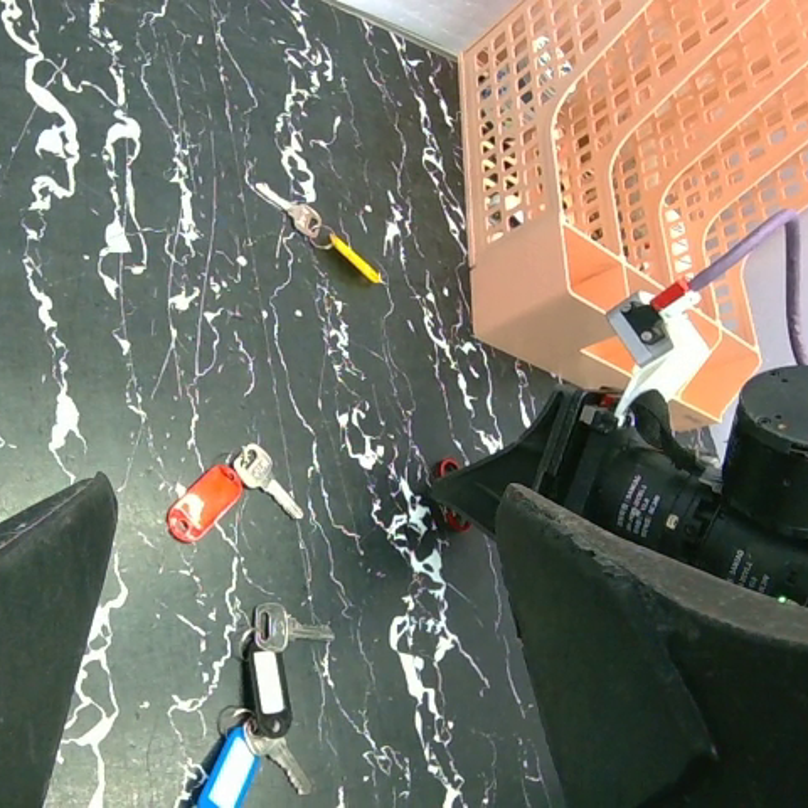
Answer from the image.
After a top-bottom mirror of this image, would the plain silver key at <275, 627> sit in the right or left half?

left

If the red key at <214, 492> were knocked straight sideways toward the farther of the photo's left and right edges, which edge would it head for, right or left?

right

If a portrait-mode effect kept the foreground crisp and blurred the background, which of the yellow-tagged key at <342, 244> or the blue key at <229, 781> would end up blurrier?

the yellow-tagged key

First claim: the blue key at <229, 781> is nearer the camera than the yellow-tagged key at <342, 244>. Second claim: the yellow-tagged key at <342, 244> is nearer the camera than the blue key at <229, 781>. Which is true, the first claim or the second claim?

the first claim

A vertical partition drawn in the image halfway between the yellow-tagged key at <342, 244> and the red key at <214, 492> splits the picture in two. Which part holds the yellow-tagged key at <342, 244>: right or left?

right

